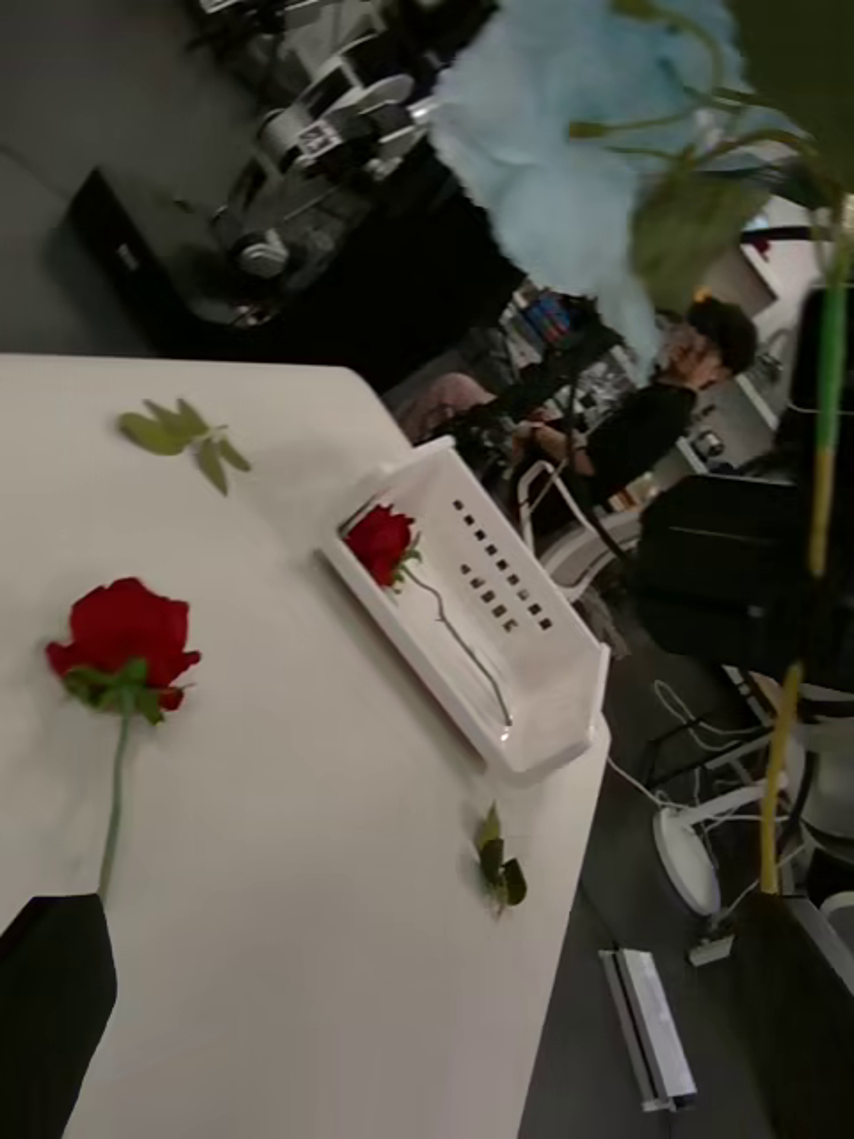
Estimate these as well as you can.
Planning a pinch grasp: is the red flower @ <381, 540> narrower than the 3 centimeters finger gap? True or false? false
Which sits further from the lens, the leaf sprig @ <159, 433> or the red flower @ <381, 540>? the red flower
